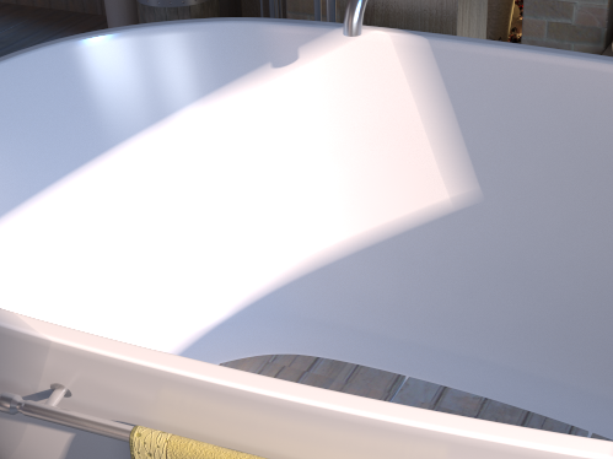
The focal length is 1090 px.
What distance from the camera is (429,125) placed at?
2210mm

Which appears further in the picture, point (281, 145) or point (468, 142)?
point (281, 145)

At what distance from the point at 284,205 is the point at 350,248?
0.57 ft

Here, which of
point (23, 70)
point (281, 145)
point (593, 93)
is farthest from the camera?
point (281, 145)

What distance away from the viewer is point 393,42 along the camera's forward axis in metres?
2.20

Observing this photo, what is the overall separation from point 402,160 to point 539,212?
304 mm

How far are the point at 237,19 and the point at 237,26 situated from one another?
0.07ft

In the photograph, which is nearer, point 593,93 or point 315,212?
point 593,93

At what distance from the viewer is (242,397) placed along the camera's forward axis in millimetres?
1196

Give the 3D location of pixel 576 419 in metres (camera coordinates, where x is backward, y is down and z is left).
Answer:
(-2.12, 0.37, -0.53)

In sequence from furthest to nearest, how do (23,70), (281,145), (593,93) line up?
(281,145) > (23,70) > (593,93)

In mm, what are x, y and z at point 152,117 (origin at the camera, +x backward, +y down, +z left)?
(-2320, -238, 326)

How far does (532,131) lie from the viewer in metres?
2.12

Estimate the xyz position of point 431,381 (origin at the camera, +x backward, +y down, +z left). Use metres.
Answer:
(-2.26, 0.32, -0.26)

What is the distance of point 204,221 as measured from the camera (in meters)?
2.38

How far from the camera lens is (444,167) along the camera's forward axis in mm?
2219

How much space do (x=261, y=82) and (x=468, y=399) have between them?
79cm

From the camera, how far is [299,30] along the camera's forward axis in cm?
227

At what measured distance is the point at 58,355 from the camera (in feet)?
4.26

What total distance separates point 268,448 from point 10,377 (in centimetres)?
37

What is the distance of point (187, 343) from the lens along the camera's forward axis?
2.35 m

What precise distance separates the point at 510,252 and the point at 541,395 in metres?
0.29

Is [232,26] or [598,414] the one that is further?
[232,26]
